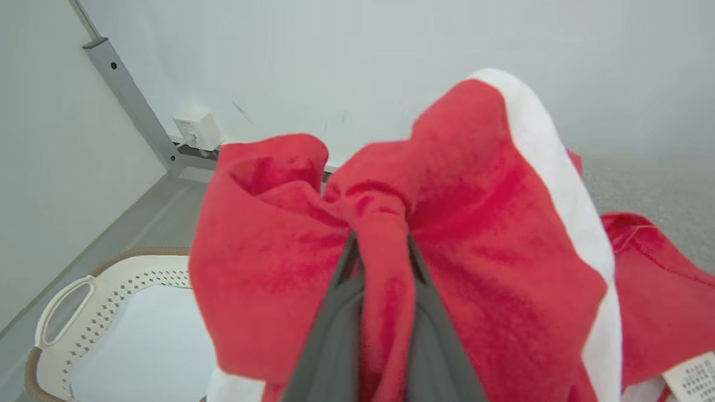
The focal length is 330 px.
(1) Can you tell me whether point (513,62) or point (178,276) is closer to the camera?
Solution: Point (513,62), by the look of it.
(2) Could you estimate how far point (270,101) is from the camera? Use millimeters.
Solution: About 706 millimeters from the camera.
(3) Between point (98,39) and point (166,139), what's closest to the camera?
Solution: Point (98,39) is the nearer one.
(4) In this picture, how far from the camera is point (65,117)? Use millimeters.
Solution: I'd estimate 583 millimeters.
